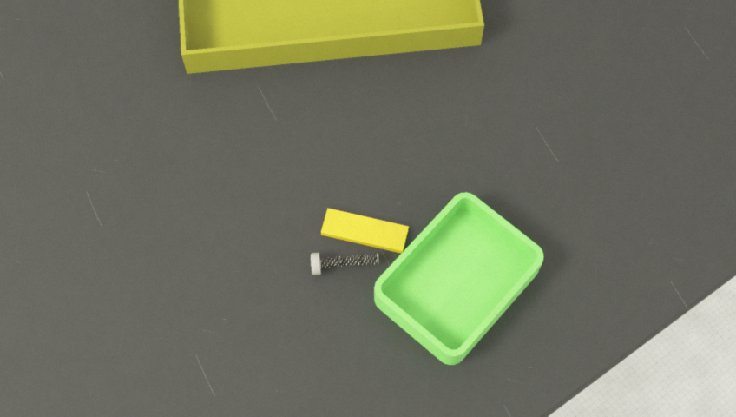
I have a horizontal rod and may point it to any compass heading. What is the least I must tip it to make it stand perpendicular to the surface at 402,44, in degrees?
about 0°
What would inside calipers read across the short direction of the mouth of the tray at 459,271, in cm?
about 8.5 centimeters
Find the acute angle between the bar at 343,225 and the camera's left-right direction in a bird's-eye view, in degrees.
about 14°
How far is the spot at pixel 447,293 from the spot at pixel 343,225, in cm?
about 11.1 centimeters
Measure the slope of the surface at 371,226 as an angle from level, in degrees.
about 0°
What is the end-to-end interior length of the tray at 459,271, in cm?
about 11.6 centimeters
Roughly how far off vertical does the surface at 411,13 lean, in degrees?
about 90°
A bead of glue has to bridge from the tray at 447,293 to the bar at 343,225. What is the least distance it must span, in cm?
about 0.6 centimeters
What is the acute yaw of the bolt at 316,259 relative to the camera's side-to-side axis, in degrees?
about 5°
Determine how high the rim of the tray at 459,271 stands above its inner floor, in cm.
about 2.3 centimeters
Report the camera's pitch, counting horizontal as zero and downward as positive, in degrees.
about 67°
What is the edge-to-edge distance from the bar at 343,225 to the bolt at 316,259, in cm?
about 0.9 centimeters
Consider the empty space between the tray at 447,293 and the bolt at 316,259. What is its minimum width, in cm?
about 1.3 centimeters
